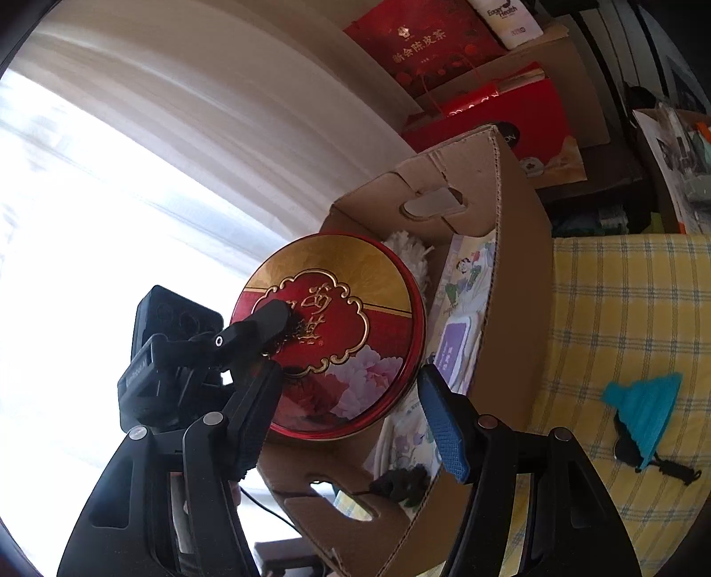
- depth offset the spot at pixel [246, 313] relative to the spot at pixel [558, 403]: -1.1 inches
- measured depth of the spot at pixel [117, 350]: 11.6 inches
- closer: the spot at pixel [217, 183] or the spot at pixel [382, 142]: the spot at pixel [217, 183]
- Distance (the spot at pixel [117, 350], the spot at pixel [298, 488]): 12.8 inches
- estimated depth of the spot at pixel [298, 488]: 8.2 inches
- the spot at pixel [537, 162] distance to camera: 15.0 inches
